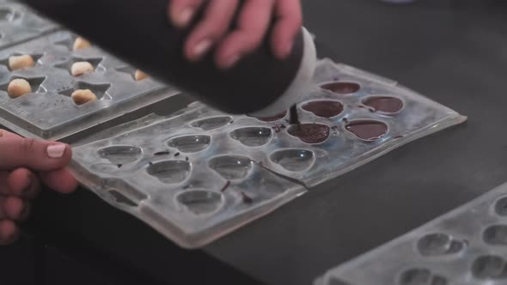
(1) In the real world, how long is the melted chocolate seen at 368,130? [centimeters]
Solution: Approximately 2.8 centimeters.
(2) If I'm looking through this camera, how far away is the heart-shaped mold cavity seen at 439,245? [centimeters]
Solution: The depth is 78.1 centimeters.
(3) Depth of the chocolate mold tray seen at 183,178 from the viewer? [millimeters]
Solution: It's roughly 849 millimeters from the lens.
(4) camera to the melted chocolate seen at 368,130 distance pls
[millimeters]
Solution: The camera is 910 millimeters from the melted chocolate seen at 368,130.
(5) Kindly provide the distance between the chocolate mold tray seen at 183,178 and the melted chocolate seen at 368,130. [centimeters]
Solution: Just about 14.1 centimeters.
